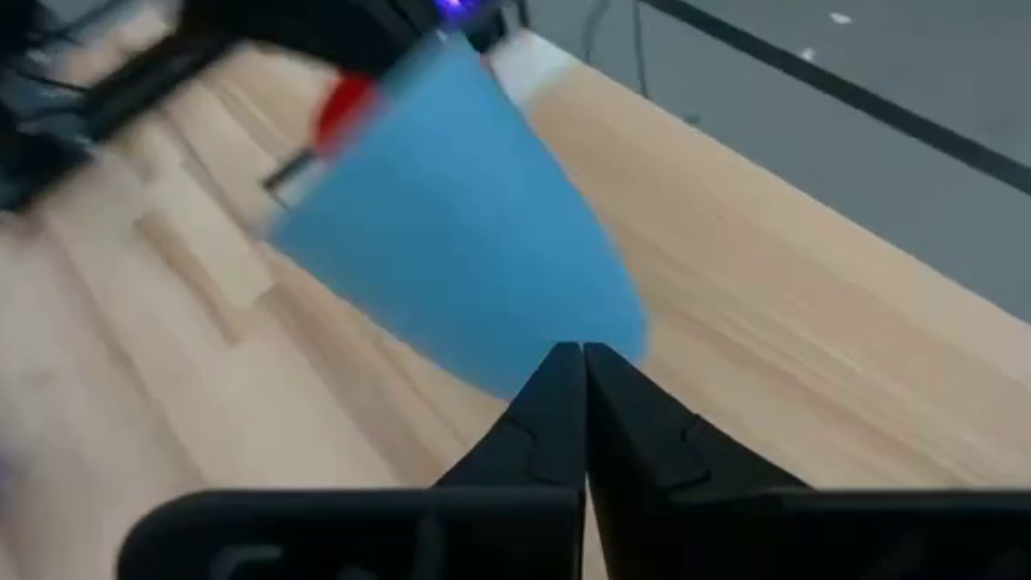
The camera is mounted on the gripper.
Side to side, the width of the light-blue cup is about 6.5 cm.
